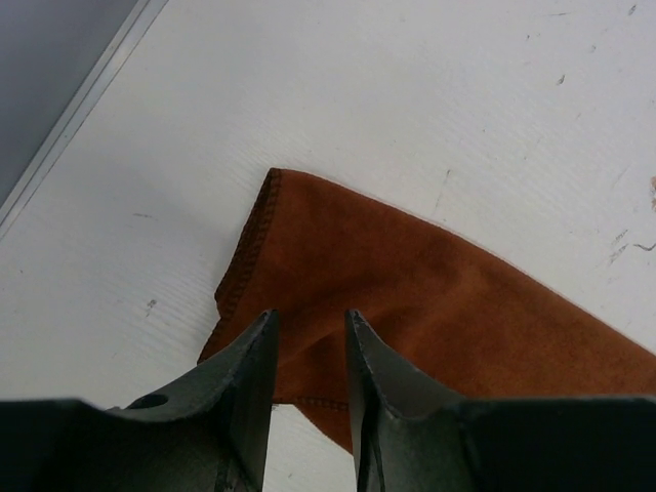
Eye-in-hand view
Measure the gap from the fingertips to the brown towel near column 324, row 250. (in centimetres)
8.0
